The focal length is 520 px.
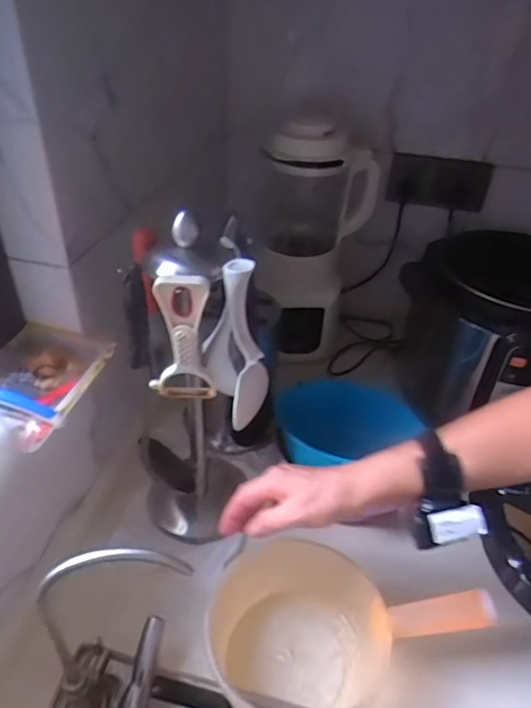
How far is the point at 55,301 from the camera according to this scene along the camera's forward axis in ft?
1.92

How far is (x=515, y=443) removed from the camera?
0.44m

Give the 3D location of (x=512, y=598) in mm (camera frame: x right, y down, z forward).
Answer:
(310, 307, 649)

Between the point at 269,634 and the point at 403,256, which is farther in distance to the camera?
the point at 403,256

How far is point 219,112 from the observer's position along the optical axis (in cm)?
75.6

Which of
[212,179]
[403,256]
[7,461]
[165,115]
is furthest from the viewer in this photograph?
[403,256]

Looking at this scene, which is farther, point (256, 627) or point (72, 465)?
point (72, 465)

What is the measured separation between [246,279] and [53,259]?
8.71 inches

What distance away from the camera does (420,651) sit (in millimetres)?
582

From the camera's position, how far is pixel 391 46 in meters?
0.76

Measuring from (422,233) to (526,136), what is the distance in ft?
0.81

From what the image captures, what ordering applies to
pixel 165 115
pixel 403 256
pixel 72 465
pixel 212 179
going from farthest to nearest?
pixel 403 256
pixel 212 179
pixel 165 115
pixel 72 465

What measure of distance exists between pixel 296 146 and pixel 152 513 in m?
0.58

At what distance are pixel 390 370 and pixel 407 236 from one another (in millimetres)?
286

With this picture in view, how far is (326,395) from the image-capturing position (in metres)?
0.78

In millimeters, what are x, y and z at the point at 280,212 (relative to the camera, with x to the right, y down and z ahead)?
(28, -265, 970)

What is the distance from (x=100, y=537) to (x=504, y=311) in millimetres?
613

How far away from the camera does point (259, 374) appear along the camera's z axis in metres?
0.56

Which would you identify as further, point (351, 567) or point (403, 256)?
point (403, 256)

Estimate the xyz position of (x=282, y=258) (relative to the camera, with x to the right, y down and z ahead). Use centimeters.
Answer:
(3.1, -16.9, 91.4)

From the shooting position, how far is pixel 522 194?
956mm

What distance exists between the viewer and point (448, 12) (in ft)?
2.01

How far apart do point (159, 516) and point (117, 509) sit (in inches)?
2.20
